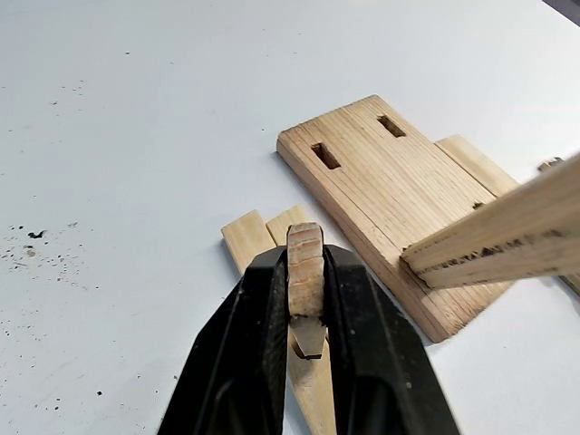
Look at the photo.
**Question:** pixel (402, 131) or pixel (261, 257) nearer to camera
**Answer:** pixel (261, 257)

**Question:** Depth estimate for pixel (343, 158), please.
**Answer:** 10 inches

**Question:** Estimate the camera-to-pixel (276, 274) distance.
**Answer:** 3 inches

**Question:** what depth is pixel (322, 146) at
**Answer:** 11 inches

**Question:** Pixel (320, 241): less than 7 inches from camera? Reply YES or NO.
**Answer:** YES

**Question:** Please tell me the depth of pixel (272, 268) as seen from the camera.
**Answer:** 3 inches

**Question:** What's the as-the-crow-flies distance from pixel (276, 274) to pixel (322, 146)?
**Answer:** 9 inches

